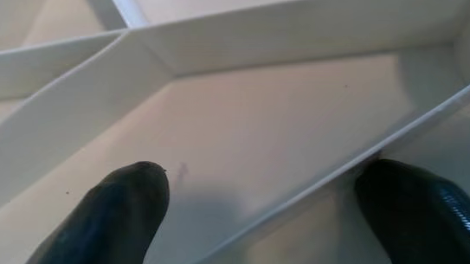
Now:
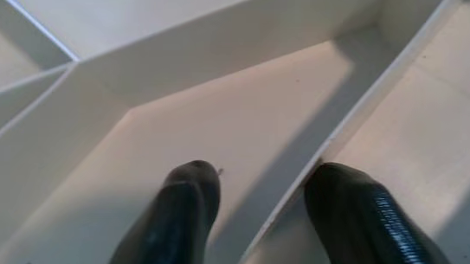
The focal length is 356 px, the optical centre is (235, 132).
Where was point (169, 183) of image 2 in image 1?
on the gripper
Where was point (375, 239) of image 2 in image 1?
on the gripper
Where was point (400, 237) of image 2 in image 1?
on the gripper
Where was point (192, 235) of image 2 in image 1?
on the gripper
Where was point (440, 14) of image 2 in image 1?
out of view
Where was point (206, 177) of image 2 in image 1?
on the gripper
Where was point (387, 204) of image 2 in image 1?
on the gripper
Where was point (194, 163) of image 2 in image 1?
on the gripper
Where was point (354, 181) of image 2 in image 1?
on the gripper
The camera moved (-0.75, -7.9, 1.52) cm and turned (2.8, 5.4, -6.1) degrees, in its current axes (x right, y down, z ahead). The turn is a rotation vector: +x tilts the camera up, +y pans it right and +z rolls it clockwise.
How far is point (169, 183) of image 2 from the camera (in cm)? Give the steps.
Same point in image 1: it moves with the camera, so can't triangulate
Depth ≈ 8.1 cm
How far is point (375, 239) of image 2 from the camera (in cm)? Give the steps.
Same point in image 1: it moves with the camera, so can't triangulate
Depth ≈ 6.6 cm
